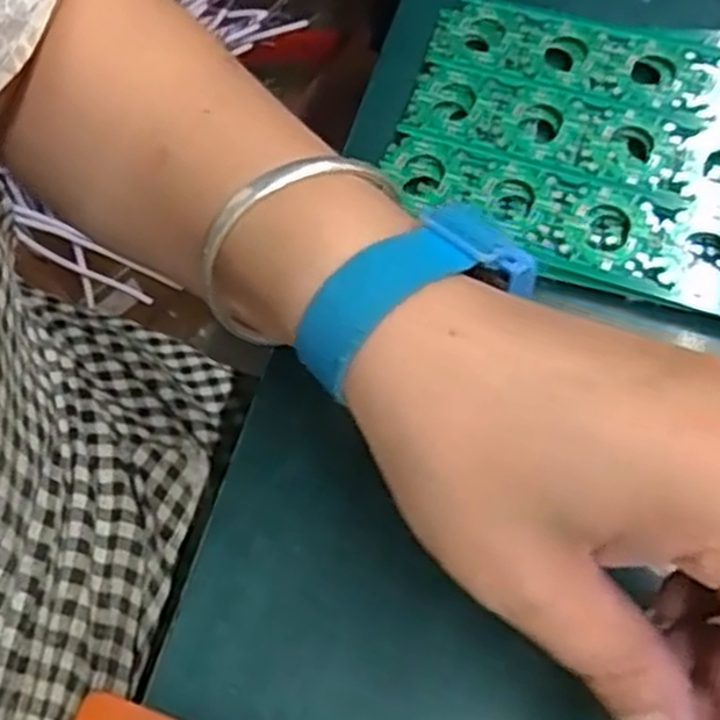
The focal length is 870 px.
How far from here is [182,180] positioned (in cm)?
25.6

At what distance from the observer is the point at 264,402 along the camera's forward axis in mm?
286

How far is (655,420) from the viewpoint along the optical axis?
0.603 ft

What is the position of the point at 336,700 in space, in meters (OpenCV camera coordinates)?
(-0.009, 0.095, 0.260)

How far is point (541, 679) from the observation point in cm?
26.1

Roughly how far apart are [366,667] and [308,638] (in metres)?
0.019

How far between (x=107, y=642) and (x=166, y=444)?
0.087 metres

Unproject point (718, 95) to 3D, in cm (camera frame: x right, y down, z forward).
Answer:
(13.7, -10.5, 35.0)

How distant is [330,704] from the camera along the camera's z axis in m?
0.260

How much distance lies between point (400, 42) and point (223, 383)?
181 mm

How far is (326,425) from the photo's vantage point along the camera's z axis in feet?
0.925

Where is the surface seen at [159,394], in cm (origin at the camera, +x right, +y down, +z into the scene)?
(-8.9, 1.4, 37.8)

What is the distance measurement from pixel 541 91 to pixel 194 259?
0.555 feet

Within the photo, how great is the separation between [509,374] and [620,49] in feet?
0.728

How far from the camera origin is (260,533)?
279mm

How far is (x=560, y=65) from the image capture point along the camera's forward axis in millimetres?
354

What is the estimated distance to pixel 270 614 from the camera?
10.68 inches

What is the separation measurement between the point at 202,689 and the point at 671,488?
152 mm
